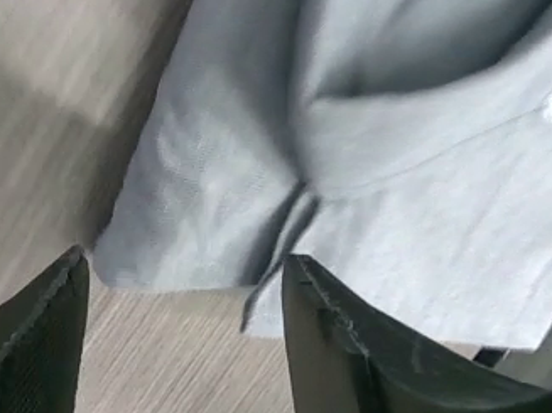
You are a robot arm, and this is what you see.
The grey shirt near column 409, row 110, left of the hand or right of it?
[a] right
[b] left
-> a
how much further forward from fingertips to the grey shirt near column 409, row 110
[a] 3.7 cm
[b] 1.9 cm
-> a
